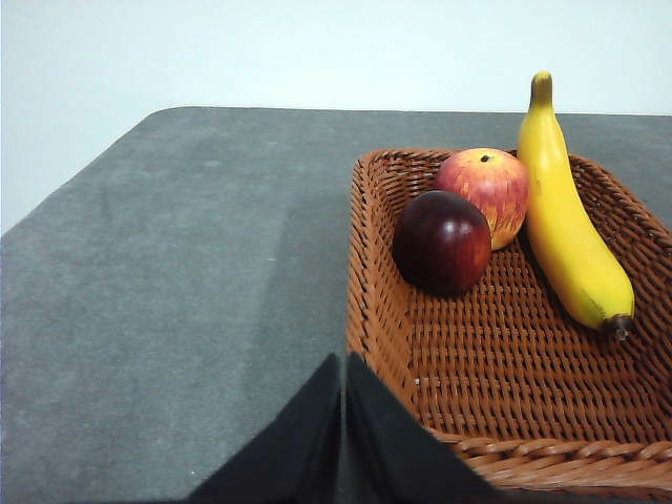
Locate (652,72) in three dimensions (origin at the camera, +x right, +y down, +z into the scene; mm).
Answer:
(439, -256, 680)

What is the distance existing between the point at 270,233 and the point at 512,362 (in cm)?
22.1

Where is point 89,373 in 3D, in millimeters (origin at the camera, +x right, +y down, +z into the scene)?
(-144, 68, 272)

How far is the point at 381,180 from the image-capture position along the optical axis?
39.2 cm

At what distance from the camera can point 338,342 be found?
0.969 ft

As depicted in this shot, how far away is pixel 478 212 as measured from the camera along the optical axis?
1.004 feet

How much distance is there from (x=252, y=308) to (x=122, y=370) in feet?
0.28

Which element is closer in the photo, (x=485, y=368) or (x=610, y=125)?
(x=485, y=368)

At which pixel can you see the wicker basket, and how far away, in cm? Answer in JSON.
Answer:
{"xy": [504, 399], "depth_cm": 25.1}

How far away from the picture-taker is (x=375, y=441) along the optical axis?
81 millimetres

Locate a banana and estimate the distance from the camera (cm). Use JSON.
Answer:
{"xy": [567, 225], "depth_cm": 32.2}

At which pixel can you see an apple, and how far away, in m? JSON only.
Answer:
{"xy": [485, 191], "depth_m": 0.331}

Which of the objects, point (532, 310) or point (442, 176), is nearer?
point (532, 310)

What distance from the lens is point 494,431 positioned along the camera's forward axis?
0.772 feet

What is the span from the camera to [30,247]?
38.0cm

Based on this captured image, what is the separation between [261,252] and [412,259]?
132mm

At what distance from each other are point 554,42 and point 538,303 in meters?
0.49

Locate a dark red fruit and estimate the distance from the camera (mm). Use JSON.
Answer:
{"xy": [441, 242], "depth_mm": 293}

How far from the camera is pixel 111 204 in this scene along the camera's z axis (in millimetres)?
444

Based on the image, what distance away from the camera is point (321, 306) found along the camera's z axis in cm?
32.6

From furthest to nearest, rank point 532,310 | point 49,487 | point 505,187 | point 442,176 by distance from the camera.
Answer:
point 442,176
point 505,187
point 532,310
point 49,487
